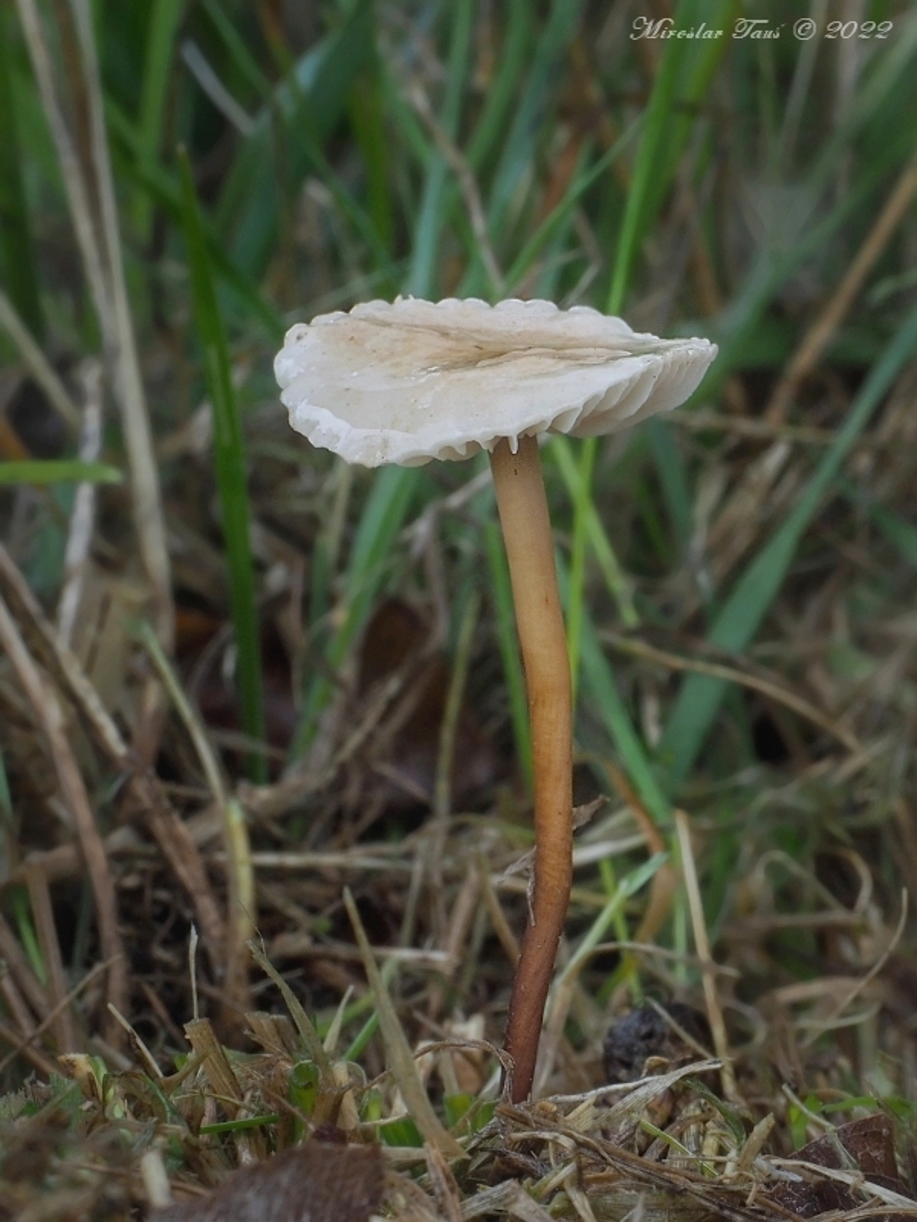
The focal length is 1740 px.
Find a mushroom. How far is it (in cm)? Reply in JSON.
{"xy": [500, 414], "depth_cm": 11.9}
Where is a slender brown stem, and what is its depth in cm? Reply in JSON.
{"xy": [546, 740], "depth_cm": 13.4}
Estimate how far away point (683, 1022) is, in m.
0.154
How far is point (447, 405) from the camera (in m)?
0.121
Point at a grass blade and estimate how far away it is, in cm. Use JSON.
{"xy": [226, 474], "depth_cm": 17.5}
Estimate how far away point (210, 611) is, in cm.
20.8
